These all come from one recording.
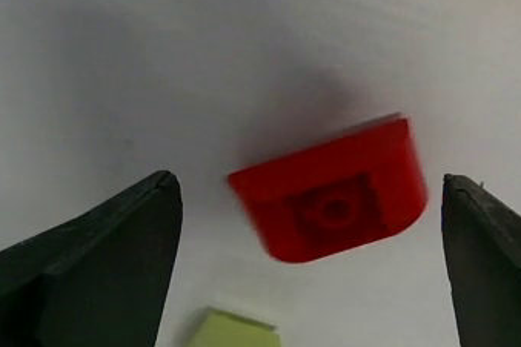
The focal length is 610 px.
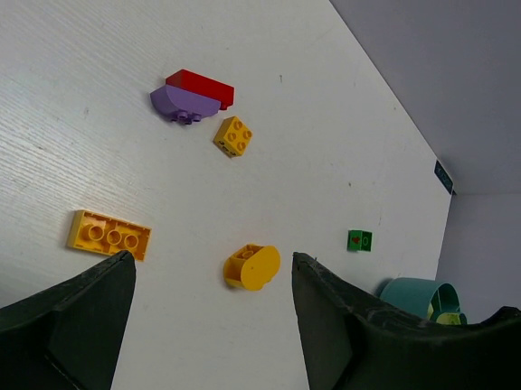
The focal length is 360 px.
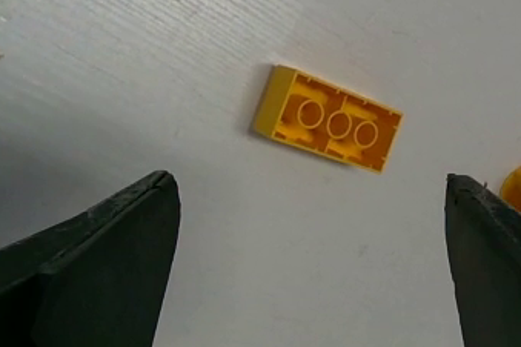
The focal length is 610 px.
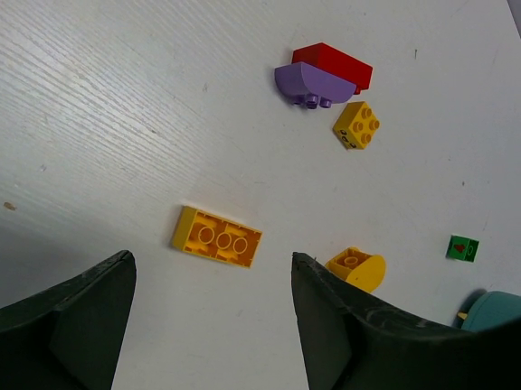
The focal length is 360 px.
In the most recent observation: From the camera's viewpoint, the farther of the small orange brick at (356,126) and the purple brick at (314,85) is the small orange brick.
